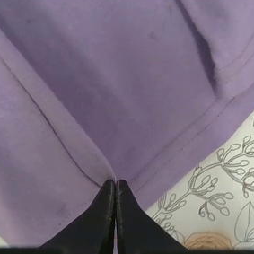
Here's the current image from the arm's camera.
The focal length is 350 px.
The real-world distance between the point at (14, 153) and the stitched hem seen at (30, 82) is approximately 3.7 cm.
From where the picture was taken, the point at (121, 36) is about 17.3 cm away.
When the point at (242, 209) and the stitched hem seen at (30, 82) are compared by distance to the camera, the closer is the stitched hem seen at (30, 82).
